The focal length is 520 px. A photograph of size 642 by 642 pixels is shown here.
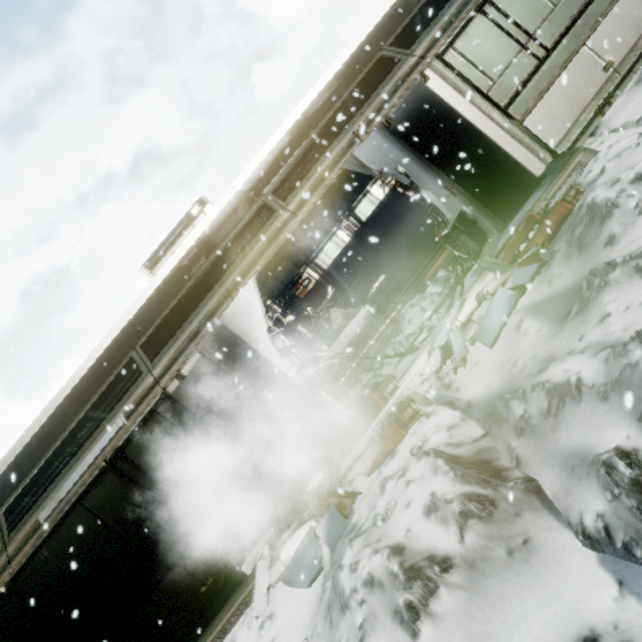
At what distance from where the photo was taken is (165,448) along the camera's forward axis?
27.3ft

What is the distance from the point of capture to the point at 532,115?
8.49m

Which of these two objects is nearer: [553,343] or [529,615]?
[529,615]

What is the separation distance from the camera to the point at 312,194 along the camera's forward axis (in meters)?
8.64

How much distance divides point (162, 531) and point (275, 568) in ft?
6.73

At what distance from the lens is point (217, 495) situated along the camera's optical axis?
8.46 metres

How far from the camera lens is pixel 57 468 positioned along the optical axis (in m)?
13.6

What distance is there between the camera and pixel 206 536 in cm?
849

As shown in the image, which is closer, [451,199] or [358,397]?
[451,199]

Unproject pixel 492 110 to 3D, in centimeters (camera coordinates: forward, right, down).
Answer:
(857, 295, -364)

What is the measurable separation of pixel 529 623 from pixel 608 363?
2.09 meters

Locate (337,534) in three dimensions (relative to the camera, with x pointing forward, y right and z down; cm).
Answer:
(681, 20, 261)

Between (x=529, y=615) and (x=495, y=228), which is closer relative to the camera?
(x=529, y=615)

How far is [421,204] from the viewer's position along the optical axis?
55.4 feet

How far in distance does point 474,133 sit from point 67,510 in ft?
29.3

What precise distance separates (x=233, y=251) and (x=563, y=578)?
10954mm

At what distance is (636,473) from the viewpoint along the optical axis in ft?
13.1

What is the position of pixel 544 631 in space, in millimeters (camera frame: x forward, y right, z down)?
(3963, 1577, 2163)

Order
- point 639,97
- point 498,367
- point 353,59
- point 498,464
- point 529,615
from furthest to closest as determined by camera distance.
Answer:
point 353,59 → point 639,97 → point 498,367 → point 498,464 → point 529,615

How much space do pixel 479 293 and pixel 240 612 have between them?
569 cm

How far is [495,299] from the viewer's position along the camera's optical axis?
696cm

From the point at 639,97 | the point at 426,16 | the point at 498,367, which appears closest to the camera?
the point at 498,367

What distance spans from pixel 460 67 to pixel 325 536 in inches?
295
